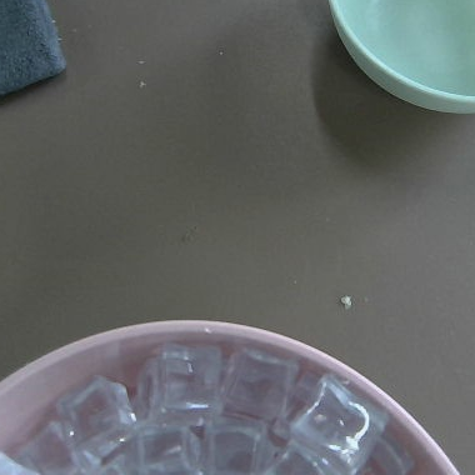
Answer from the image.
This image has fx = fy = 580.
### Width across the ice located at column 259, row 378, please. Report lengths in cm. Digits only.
2.2

